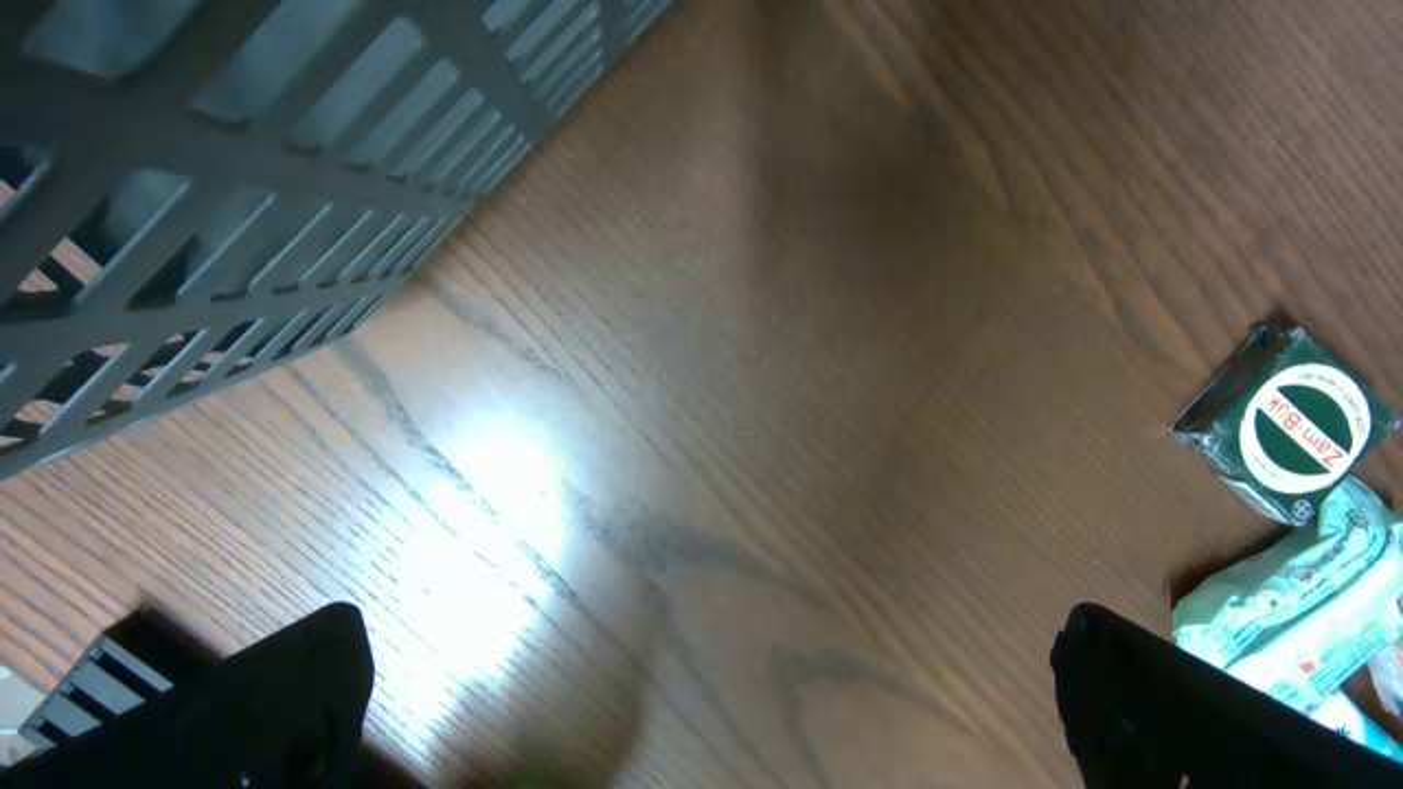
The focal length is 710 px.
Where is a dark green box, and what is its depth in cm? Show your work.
Pixel: (1283, 419)
Edge pixels: (1229, 483), (1338, 363)
Size in the image = sqrt((1338 - 1229)^2 + (483 - 363)^2) = 162 px
True size ≈ 6.5 cm
Distance from the camera = focal length * true size / size in the image = 710 * 6.5 / 162 = 28.5 cm
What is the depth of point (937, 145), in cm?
29.7
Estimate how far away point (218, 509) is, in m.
0.304
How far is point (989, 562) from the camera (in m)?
0.326
